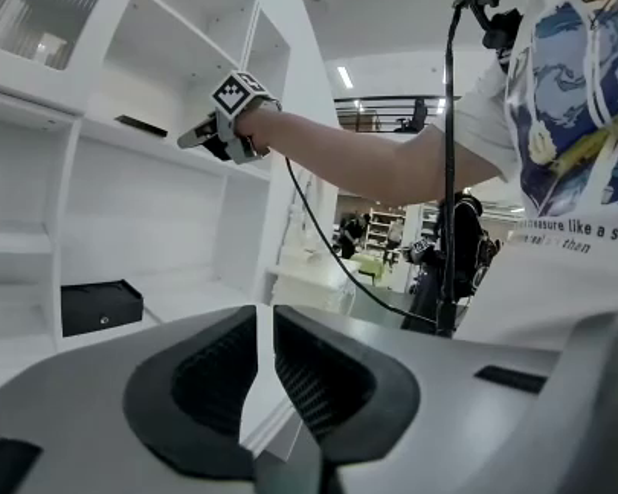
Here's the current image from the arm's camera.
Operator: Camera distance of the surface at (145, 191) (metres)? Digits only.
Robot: 0.597
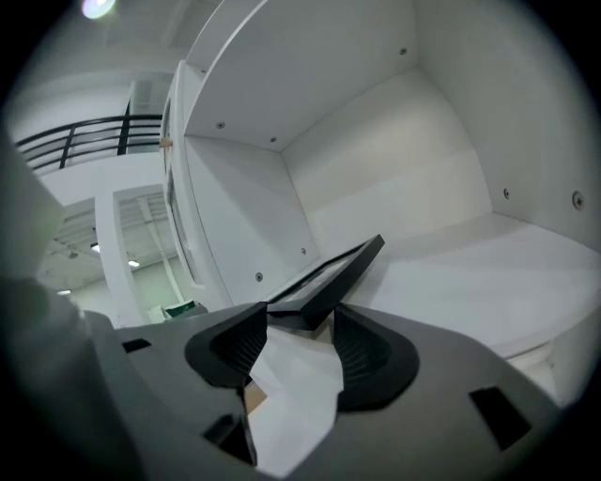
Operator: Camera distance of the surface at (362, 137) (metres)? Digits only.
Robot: 0.214
